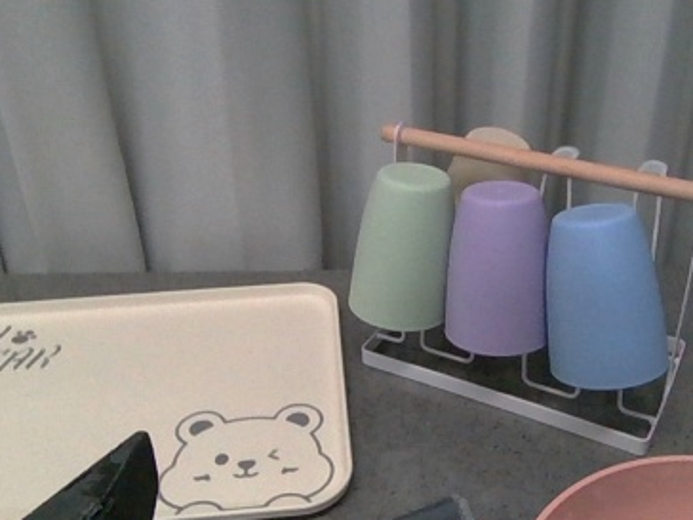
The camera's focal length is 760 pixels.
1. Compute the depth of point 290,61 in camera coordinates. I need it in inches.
26.3 in, roughly.
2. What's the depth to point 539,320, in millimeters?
It's roughly 510 mm from the lens.
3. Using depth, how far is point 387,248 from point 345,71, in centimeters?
I'd say 21.8 cm.
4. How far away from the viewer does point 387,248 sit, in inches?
Estimated at 21.2 in.
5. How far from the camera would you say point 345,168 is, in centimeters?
I'd estimate 72.5 cm.
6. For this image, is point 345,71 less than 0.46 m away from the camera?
no
